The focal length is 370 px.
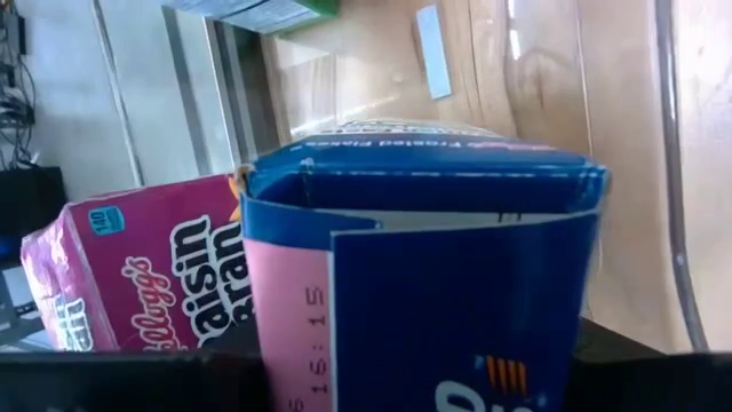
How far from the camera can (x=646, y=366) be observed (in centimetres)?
4.5

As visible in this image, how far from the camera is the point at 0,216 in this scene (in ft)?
5.808

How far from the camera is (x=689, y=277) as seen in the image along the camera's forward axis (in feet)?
0.454

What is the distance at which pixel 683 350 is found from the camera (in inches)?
5.69

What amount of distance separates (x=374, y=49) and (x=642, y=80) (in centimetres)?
11.0

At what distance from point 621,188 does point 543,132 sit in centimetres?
3.6

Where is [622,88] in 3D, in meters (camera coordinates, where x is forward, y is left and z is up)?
(0.136, -0.094, 0.045)

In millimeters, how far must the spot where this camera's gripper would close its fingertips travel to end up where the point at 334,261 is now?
59

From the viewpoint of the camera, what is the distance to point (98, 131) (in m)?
1.763

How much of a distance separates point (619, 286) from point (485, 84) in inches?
3.95

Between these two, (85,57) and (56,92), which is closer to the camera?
(85,57)

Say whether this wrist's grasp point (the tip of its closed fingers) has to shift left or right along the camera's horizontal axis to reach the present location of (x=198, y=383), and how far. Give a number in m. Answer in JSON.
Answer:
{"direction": "left", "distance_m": 0.027}

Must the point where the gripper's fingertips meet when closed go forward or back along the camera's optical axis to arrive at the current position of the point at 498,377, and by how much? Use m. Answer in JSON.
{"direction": "back", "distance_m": 0.052}

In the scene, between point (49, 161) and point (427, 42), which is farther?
point (49, 161)

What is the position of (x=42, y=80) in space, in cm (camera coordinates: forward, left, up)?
(189.6, 168.8, 66.6)

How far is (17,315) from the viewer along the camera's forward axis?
209.1 centimetres

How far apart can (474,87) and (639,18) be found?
61 mm

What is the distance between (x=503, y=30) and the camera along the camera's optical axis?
5.90 inches

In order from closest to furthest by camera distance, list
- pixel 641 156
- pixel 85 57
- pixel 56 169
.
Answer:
pixel 641 156 → pixel 85 57 → pixel 56 169

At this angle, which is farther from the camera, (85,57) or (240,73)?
(85,57)

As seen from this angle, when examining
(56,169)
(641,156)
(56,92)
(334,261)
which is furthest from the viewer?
(56,169)

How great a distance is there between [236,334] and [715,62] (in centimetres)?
16.7

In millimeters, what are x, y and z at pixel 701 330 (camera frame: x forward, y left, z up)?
(140, -127, -46)

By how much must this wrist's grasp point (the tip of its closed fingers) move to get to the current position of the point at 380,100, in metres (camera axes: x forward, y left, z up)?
(0.071, 0.005, 0.072)

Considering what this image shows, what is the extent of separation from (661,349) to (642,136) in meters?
0.086

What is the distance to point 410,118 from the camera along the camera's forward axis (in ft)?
0.577

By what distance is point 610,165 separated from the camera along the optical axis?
143 mm
